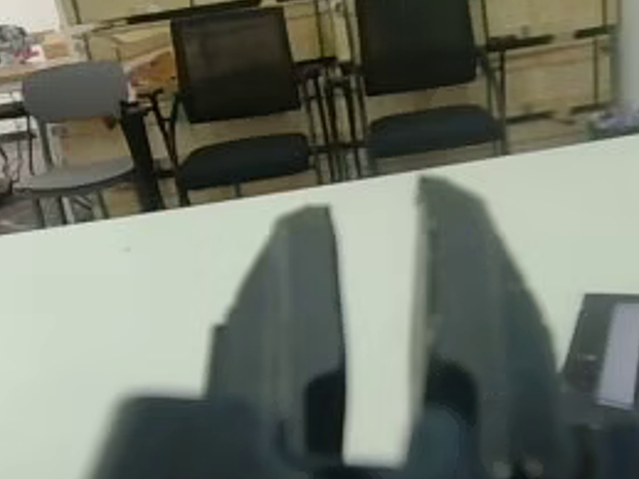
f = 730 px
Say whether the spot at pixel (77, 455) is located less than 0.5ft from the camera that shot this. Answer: no
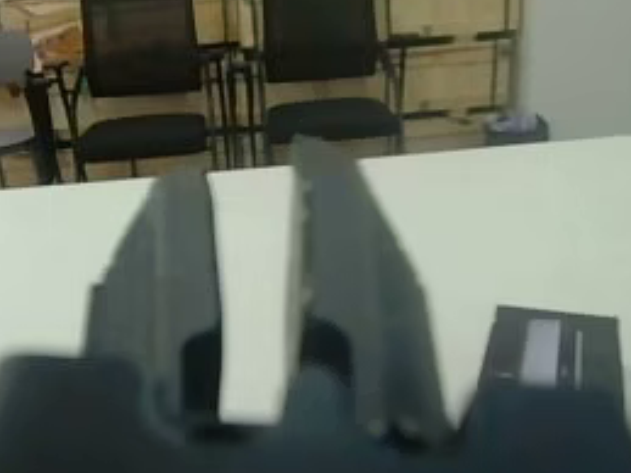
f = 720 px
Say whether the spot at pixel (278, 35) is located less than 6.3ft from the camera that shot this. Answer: no
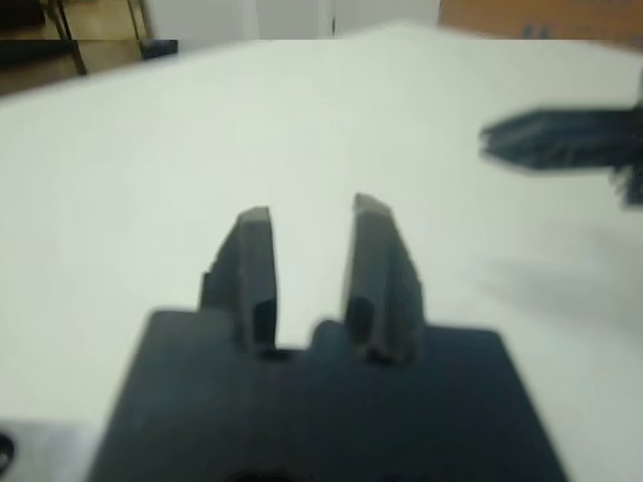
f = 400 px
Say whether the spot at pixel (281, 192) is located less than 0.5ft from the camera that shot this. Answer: no
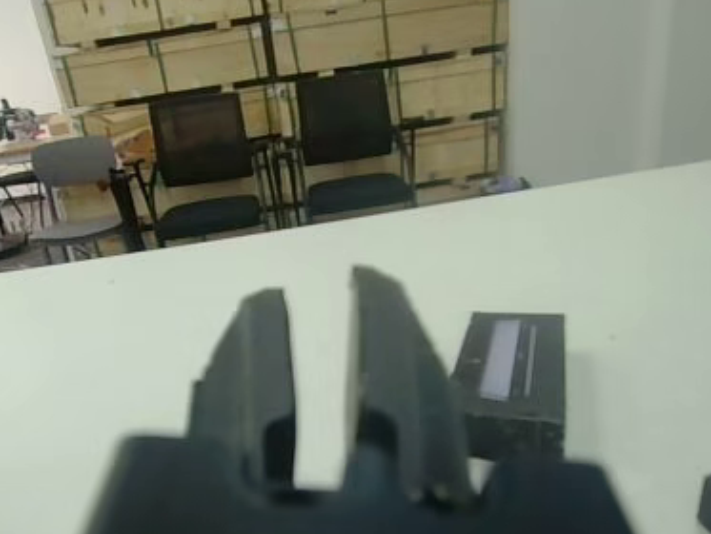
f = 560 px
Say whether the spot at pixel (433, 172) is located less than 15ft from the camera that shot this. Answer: yes
